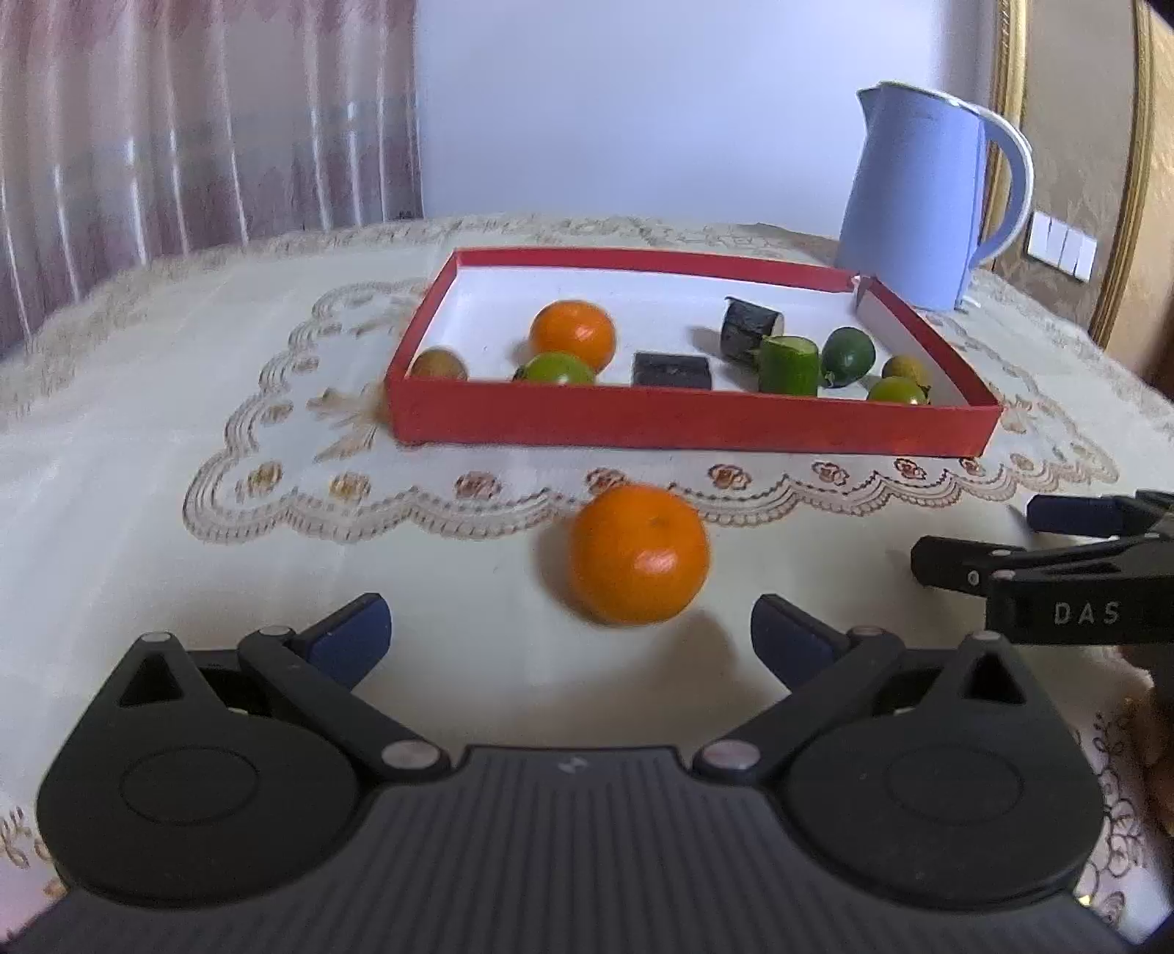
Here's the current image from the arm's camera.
What's the grasp width for the loose orange? (Unit: centimeters)
Answer:
Around 4.1 centimeters
Say the depth of the red tray. (Unit: centimeters)
Answer:
Around 22.3 centimeters
Estimate depth: the loose orange. (Unit: centimeters)
Answer:
Around 14.6 centimeters
